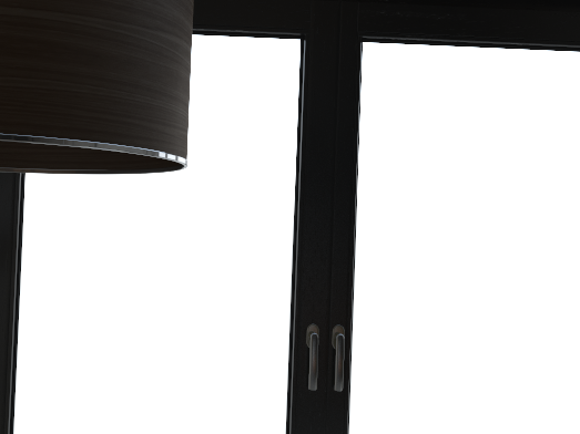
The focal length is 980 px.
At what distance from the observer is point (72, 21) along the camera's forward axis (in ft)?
3.47

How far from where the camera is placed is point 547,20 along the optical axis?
128 inches

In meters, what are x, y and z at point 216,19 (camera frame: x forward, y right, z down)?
(3.12, -0.23, -0.63)

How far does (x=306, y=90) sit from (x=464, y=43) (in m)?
0.54

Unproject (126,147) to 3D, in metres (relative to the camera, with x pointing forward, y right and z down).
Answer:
(1.11, -0.19, -0.08)

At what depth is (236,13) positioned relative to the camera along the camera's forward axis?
312 centimetres

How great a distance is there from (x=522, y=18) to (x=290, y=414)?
1472 mm

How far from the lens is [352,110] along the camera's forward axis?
3162 millimetres

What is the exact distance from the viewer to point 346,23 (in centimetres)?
317

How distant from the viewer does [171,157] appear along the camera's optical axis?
3.92 ft

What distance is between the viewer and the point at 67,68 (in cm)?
105

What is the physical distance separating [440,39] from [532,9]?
0.32 metres

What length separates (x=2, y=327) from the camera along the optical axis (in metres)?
3.01

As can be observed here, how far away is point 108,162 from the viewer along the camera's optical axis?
151 centimetres

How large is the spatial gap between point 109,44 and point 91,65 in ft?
0.12

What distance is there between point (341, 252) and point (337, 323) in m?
0.22

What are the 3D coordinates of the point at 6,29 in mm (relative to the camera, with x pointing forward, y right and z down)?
(1019, -301, -200)

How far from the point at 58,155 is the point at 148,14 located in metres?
0.47
